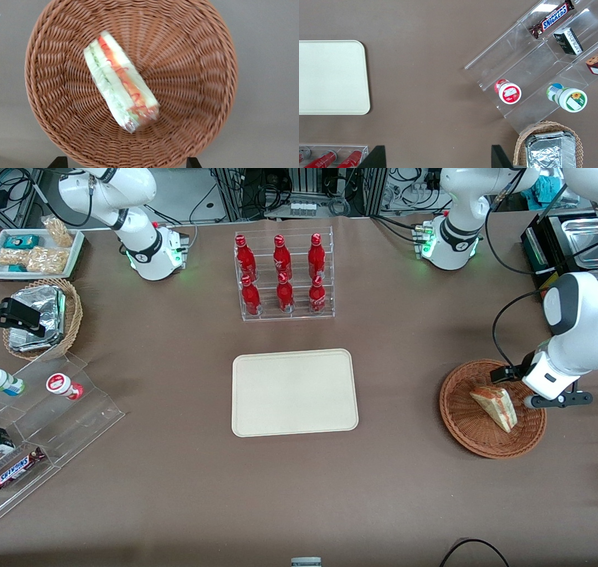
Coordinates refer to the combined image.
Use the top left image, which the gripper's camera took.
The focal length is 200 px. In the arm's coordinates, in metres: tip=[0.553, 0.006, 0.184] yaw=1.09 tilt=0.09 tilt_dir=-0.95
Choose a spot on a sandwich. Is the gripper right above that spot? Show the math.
Sandwich: at (120, 83)
Going straight down, the gripper lands at: (133, 133)
Error right in the picture ≈ -0.016 m
Error up in the picture ≈ 0.050 m
Picture right, in the arm's axes = (cos(yaw), sin(yaw)) = (cos(1.09), sin(1.09)) = (0.462, 0.887)
Picture up, in the arm's axes = (-sin(yaw), cos(yaw)) = (-0.887, 0.462)
Move = error right * picture right + error up * picture up = -0.016 * (0.462, 0.887) + 0.050 * (-0.887, 0.462) = (-0.052, 0.009) m
New position = tip + move = (0.553, 0.006) + (-0.052, 0.009) = (0.501, 0.015) m
Length of the move = sqrt((-0.052)^2 + 0.009^2) = 0.053 m
Lined up (within 0.02 m)? 0.053 >= 0.02, so no
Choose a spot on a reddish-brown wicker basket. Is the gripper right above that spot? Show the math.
Reddish-brown wicker basket: at (194, 47)
Going straight down, the gripper lands at: (133, 133)
Error right in the picture ≈ 0.085 m
Error up in the picture ≈ 0.088 m
Picture right, in the arm's axes = (cos(yaw), sin(yaw)) = (cos(1.09), sin(1.09)) = (0.462, 0.887)
Picture up, in the arm's axes = (-sin(yaw), cos(yaw)) = (-0.887, 0.462)
Move = error right * picture right + error up * picture up = 0.085 * (0.462, 0.887) + 0.088 * (-0.887, 0.462) = (-0.039, 0.116) m
New position = tip + move = (0.553, 0.006) + (-0.039, 0.116) = (0.514, 0.122) m
Length of the move = sqrt((-0.039)^2 + 0.116^2) = 0.122 m
Lined up (within 0.02 m)? 0.122 >= 0.02, so no
